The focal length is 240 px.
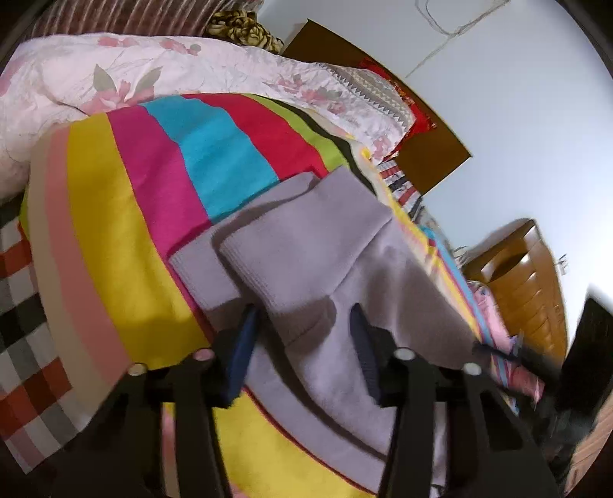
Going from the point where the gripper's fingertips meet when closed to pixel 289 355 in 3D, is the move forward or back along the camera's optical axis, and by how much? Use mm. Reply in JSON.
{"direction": "back", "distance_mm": 20}

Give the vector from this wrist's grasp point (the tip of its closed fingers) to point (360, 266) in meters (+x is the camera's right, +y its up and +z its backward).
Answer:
(0.038, 0.024, -0.029)

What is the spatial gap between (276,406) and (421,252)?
0.306 metres

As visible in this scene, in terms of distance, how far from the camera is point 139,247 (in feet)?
0.343

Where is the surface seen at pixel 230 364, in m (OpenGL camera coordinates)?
(-0.026, -0.039, -0.072)

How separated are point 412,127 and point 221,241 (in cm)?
134.6

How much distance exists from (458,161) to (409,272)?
1.422 m

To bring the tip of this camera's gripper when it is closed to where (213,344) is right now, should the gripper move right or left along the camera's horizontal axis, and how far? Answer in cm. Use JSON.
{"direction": "left", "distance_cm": 3.6}

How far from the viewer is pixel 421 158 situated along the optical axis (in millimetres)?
1263

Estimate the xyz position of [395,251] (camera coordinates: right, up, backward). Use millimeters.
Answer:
(71, 0, -178)

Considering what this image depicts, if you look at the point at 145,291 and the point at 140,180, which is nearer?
the point at 145,291

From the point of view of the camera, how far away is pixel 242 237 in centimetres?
12.0

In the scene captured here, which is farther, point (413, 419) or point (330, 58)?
point (330, 58)

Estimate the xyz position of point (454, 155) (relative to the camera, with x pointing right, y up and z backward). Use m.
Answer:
(0.915, 0.588, -1.148)

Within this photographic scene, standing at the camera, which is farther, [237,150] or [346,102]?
[346,102]

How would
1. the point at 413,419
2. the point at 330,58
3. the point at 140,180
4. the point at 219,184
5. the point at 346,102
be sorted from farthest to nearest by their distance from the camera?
1. the point at 330,58
2. the point at 346,102
3. the point at 219,184
4. the point at 140,180
5. the point at 413,419

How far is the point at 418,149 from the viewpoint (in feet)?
4.075

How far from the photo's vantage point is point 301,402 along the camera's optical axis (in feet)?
0.352

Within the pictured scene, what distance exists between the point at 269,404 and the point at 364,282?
0.322 ft

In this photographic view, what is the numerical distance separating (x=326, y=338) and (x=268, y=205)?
92mm

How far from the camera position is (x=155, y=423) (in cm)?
4.5

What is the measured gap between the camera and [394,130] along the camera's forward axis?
35.78 inches

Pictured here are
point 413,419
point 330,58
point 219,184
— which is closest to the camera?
point 413,419

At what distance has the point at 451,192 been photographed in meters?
1.278

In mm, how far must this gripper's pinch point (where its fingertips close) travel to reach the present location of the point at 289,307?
18

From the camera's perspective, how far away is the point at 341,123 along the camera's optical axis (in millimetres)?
786

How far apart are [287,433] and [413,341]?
0.108 m
